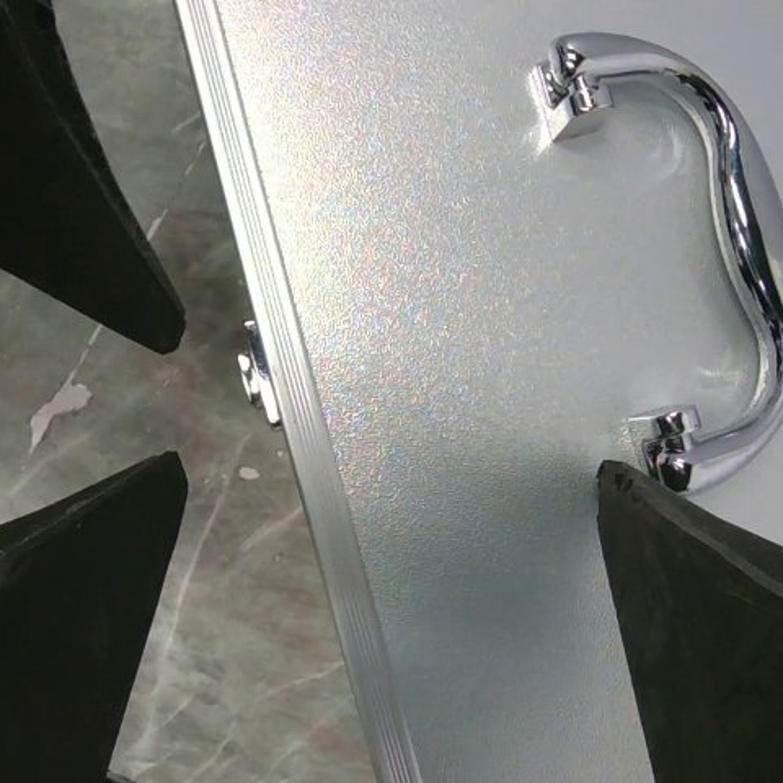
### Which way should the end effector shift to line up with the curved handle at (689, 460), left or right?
The curved handle at (689, 460)? right.

